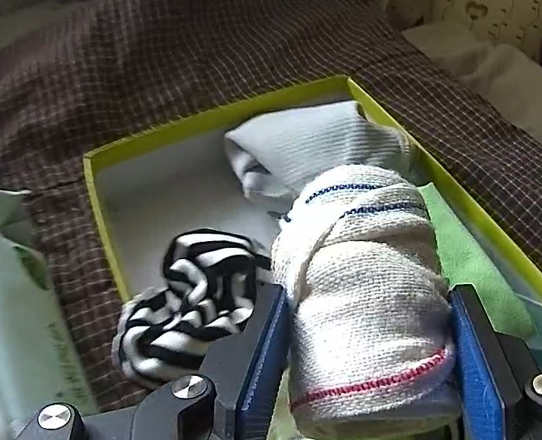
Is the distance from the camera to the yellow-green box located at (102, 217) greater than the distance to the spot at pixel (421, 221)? yep
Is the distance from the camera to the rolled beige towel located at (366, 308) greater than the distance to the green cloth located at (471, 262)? nope
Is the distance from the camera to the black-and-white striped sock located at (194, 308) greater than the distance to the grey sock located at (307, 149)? nope
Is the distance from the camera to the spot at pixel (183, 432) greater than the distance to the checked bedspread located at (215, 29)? nope
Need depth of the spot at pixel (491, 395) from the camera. Approximately 0.07 metres.
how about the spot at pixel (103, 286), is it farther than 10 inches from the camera nope
